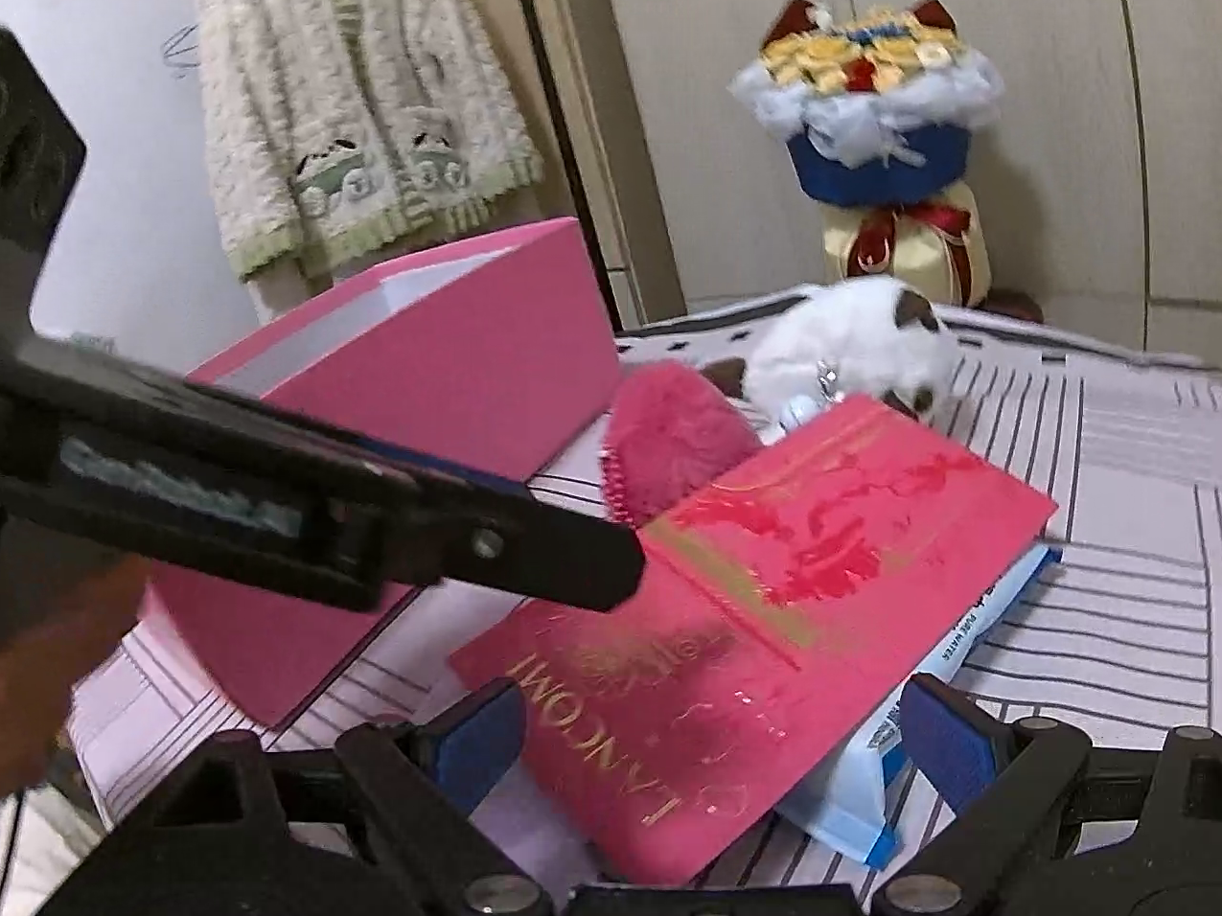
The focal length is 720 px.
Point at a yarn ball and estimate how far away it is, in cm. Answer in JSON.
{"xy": [674, 431], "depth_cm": 23.7}
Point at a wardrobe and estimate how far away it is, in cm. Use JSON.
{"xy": [1169, 171], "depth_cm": 67.4}
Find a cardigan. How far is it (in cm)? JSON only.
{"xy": [360, 111], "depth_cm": 87.6}
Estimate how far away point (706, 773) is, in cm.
15.9
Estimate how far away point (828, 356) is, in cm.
27.0
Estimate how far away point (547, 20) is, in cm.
99.4
